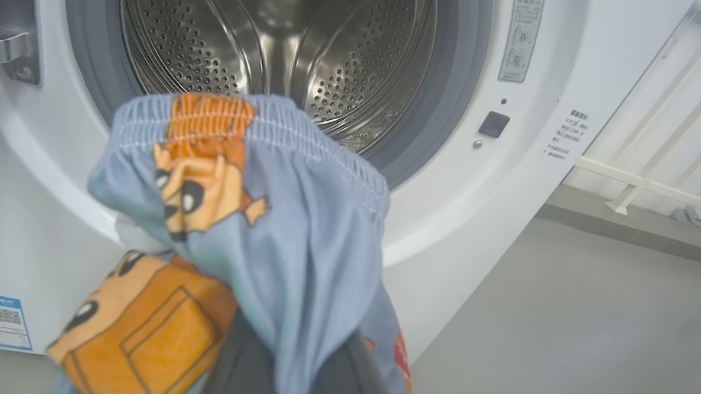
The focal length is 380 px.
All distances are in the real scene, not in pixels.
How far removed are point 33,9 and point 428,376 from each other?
72.2cm

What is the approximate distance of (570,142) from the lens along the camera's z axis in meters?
0.371

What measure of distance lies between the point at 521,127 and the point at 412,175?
0.349 ft

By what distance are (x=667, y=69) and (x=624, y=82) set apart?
1117 mm

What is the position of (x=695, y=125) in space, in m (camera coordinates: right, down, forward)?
(1.070, -0.223, 1.254)

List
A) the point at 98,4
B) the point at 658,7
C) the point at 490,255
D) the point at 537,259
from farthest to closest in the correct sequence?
the point at 537,259 > the point at 490,255 > the point at 658,7 > the point at 98,4

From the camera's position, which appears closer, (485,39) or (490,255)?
(485,39)

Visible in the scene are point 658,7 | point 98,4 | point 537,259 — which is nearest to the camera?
point 98,4

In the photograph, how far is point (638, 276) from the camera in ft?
4.403

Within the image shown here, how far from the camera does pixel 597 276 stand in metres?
1.234

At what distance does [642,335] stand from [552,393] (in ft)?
1.576

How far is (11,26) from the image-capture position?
0.720 feet

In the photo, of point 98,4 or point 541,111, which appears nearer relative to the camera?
point 98,4

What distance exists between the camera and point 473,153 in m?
0.376

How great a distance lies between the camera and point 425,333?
513 mm

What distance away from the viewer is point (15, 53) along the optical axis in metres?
0.230

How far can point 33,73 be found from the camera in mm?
252

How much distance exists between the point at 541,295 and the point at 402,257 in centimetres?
78.9

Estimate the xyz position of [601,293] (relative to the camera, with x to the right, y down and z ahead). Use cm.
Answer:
(70.8, 27.4, 115.7)

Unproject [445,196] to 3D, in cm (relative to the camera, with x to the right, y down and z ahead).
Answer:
(9.5, 0.0, 40.0)

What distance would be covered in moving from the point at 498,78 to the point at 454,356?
0.578 m

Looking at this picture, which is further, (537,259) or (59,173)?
(537,259)

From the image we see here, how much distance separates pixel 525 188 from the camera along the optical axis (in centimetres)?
39.7
